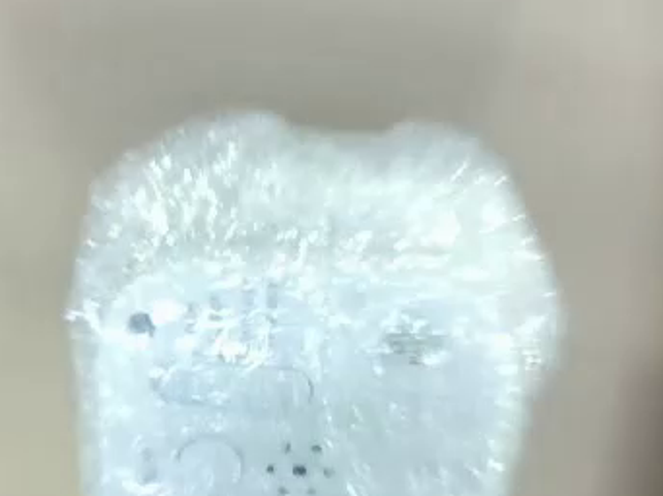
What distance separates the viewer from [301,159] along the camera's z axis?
0.111 meters

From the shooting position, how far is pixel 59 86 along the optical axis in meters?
0.300

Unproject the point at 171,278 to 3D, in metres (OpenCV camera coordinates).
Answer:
(-0.023, 0.004, 0.100)

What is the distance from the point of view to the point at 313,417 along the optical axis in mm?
103

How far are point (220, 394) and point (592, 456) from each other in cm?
29.3

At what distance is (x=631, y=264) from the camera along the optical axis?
325 mm

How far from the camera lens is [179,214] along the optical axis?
0.345ft

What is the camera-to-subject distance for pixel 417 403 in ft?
0.338

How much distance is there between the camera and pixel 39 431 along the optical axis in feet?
1.053

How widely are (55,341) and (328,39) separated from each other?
189 millimetres

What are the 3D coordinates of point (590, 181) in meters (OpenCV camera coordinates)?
(0.123, -0.033, 0.318)

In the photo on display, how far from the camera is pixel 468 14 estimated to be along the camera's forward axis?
1.002 feet

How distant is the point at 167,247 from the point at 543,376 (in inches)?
10.56

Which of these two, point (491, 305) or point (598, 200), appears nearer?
point (491, 305)

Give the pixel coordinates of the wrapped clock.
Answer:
[305,427]

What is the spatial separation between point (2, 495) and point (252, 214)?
11.92 inches

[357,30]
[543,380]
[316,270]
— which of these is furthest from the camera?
[543,380]

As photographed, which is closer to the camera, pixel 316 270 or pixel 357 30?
pixel 316 270
